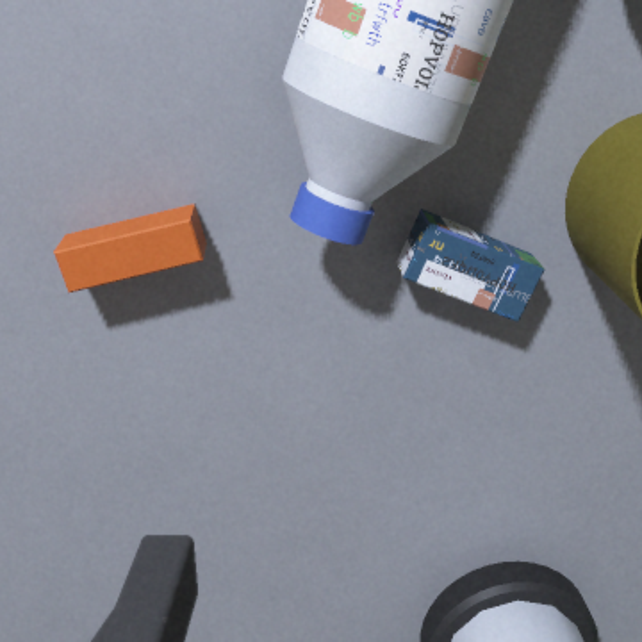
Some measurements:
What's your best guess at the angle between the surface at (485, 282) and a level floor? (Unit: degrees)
0

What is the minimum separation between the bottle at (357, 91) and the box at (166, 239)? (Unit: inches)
1.5

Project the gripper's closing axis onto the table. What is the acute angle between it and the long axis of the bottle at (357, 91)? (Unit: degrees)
69

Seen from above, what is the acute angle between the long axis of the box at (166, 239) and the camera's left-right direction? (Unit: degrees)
14

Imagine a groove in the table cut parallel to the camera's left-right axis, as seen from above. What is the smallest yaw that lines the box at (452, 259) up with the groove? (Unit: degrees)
22

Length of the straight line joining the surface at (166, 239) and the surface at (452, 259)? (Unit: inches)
4.5

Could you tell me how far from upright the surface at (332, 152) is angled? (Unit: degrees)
47

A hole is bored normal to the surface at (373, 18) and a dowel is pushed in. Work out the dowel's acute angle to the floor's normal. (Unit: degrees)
24

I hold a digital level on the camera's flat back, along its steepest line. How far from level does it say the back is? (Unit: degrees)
21

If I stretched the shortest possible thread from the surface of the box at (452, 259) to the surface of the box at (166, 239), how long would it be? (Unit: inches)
3.2

